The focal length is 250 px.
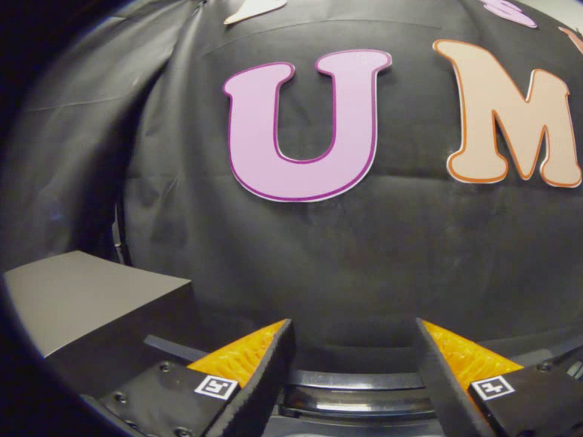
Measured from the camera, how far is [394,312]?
0.367 meters

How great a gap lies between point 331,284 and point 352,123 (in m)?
0.302

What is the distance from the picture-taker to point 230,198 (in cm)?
46.2

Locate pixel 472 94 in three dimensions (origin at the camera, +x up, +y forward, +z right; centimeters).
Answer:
(22.4, 24.6, 24.7)

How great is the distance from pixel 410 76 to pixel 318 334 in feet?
1.821

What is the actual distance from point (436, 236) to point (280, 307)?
12.89 inches

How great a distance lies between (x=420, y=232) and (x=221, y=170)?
38.2cm

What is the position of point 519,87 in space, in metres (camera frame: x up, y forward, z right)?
(0.276, 0.216, 0.353)

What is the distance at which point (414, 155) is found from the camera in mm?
312

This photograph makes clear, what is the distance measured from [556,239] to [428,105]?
364 mm

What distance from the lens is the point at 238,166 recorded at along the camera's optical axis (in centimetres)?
43.6

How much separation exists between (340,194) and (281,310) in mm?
284

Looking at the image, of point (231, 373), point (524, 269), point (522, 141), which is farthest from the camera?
point (524, 269)

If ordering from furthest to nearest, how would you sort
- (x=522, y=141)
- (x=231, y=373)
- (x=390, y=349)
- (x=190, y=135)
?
(x=190, y=135) > (x=390, y=349) > (x=522, y=141) > (x=231, y=373)

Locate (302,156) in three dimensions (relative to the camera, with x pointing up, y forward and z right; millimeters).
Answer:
(114, 382, 14)

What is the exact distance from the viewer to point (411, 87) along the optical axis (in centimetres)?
29.2

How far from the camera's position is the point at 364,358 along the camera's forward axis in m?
0.401

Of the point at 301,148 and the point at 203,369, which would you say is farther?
the point at 301,148

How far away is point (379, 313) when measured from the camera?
37.8cm

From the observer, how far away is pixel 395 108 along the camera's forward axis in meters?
0.308

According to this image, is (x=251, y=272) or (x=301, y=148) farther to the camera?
(x=251, y=272)

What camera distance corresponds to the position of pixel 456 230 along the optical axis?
31.0cm

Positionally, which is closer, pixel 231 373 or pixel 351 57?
pixel 231 373
